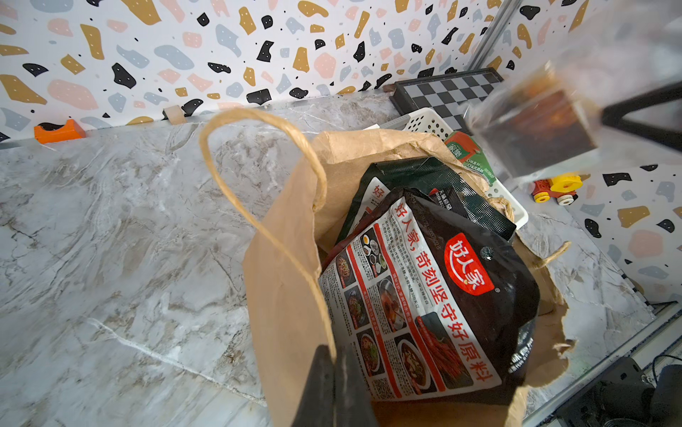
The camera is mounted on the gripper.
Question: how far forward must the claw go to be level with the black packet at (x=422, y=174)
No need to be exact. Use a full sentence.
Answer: The approach-axis offset between the TCP and the black packet at (x=422, y=174) is 7 inches.

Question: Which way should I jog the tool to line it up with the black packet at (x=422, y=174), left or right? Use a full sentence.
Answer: To bring the tool in line with the black packet at (x=422, y=174), nudge it right.

